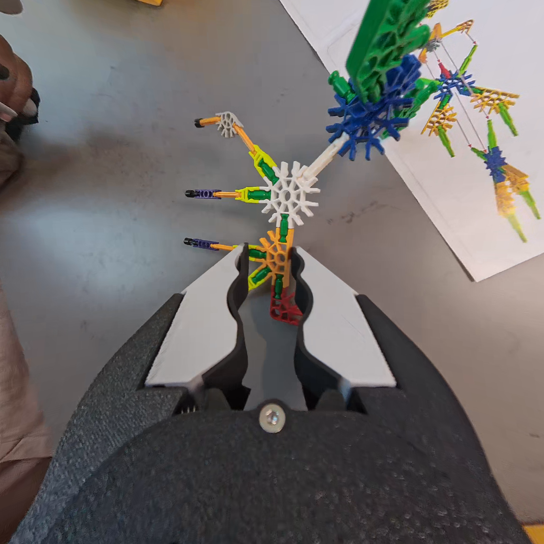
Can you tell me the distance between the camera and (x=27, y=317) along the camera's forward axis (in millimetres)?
254

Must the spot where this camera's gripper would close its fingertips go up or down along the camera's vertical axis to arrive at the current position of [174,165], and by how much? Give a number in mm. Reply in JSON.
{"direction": "up", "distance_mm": 80}

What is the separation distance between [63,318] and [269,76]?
0.979 feet

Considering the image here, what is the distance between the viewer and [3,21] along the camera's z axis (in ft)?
0.990

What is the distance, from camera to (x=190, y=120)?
199mm

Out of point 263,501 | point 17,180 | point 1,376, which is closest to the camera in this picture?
point 263,501

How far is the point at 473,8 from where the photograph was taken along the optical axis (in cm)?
13.7

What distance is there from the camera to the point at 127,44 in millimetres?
228

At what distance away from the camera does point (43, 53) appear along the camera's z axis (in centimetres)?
27.1

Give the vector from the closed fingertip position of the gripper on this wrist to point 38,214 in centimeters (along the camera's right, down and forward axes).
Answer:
(-26.4, -5.1, 10.6)

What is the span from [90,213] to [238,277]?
8.72 inches

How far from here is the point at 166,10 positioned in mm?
214

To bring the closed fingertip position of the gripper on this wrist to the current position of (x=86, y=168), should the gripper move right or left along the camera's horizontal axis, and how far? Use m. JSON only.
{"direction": "left", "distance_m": 0.193}

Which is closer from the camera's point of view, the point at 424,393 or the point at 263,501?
the point at 263,501

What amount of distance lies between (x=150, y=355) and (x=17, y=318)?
1.041 feet

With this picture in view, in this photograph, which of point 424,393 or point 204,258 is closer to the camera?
point 424,393

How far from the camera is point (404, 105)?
0.307 feet

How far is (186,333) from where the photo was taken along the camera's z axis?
0.077 meters

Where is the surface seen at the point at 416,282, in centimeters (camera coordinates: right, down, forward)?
(8.8, 0.7, 13.9)

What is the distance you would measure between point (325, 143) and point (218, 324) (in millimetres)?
147

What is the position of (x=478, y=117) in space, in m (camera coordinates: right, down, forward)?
(0.121, -0.090, 0.133)

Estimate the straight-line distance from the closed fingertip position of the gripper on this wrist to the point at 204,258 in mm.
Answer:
65

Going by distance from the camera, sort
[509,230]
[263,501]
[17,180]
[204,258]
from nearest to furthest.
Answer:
1. [263,501]
2. [509,230]
3. [204,258]
4. [17,180]

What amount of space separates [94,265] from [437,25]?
327 millimetres

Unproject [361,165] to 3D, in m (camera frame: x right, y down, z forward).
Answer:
(0.060, -0.071, 0.153)

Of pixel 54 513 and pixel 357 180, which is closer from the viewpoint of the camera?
pixel 54 513

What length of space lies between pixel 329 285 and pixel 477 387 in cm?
10.9
